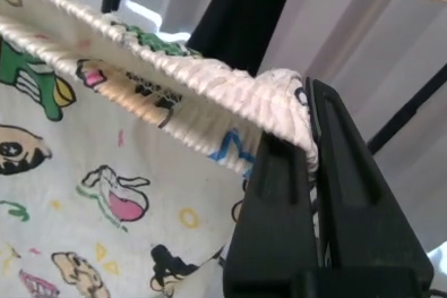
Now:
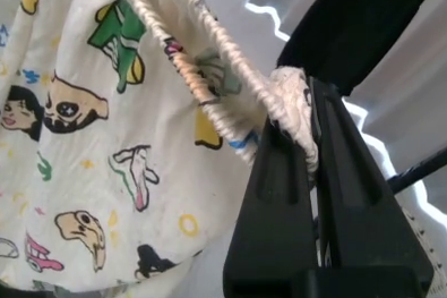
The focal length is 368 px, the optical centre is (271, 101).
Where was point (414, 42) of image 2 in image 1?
[329, 39]
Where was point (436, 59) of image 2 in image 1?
[351, 51]
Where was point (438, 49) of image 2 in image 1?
[351, 41]
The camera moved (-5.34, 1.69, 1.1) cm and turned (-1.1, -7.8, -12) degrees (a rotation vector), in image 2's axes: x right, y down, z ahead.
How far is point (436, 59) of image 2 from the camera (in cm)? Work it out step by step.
Match in image 1: (351, 51)
Lens distortion: small
With the camera's turn undone = (351, 51) rotated by (1.1, 7.8, 12) degrees = (415, 65)
Disparity in x = 415 − 436 = -21 px
Pixels from centre = 415 − 271 = 144 px
Depth = (focal length × move right − pixels from centre × move ahead) / disparity = (368 × (-5.34) − 144 × 1.1) / (-21) = (-1965.12 − 158.4) / (-21) = -2123.52 / (-21) = 101.1 cm
